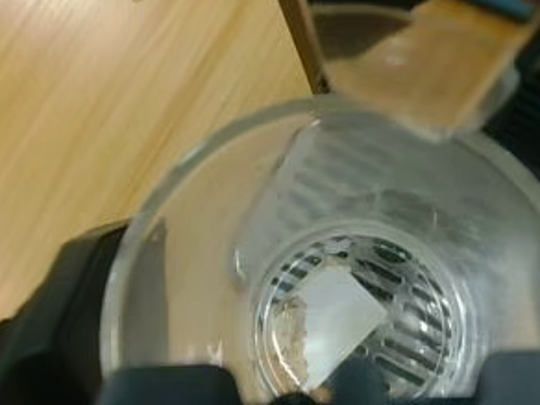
Tell me the distance between the camera and point <13, 365>. I need it in inches.
Answer: 3.1in
Tell me the distance between the camera and point <56, 82>. I need it in inches.
Answer: 8.8in
Tell me the distance between the camera and point <126, 124>. I need it in inches.
Answer: 8.5in
Tell me the distance between the camera and point <174, 102>. I need it in inches.
Answer: 8.4in
Tell me the distance between the camera and point <163, 97>. I need it in inches.
Answer: 8.5in
Tell me the distance between the camera and point <178, 106>. I need it in inches.
Answer: 8.4in
Any idea how far point <289, 73> is from point <56, 82>? I need it in inches.
Answer: 3.5in
